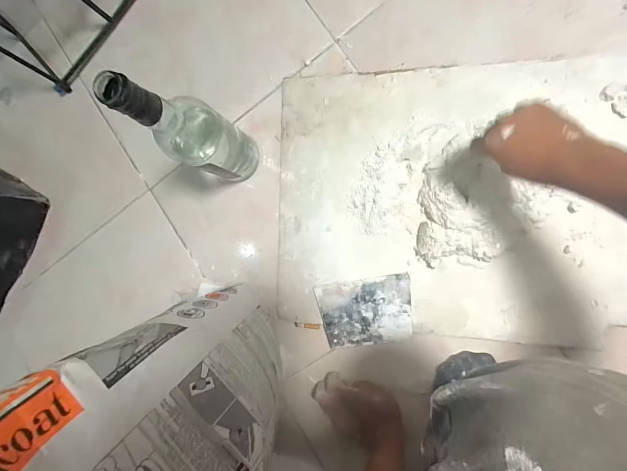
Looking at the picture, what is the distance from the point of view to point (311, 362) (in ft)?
1.826

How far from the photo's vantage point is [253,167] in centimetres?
55.0

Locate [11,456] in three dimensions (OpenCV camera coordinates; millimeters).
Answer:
(-185, 136, 210)

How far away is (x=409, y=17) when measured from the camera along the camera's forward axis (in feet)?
1.692

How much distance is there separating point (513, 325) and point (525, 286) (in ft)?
0.191

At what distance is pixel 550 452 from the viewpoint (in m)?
0.152

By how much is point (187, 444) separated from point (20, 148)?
63.7 centimetres

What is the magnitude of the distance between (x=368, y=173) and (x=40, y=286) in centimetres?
61.5

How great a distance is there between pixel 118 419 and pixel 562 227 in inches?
21.86

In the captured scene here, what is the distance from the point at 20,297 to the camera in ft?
2.103

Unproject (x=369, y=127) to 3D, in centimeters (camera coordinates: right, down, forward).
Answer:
(8.4, -16.2, 51.5)

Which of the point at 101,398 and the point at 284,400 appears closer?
the point at 101,398

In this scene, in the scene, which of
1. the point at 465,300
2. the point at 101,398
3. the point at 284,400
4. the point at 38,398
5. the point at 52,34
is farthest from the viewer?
the point at 52,34

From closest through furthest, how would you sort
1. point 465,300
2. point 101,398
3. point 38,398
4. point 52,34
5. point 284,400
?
1. point 38,398
2. point 101,398
3. point 465,300
4. point 284,400
5. point 52,34

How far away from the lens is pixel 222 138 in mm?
467

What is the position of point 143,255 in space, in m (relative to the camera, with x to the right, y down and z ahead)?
(-0.293, 0.035, 0.592)

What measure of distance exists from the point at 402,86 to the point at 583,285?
374mm

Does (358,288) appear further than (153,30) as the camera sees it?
No

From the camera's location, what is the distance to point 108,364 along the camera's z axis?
287mm

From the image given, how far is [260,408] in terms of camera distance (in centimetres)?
36.4

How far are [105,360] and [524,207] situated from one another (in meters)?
0.515

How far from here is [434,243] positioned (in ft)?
1.568

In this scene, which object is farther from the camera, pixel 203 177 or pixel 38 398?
pixel 203 177
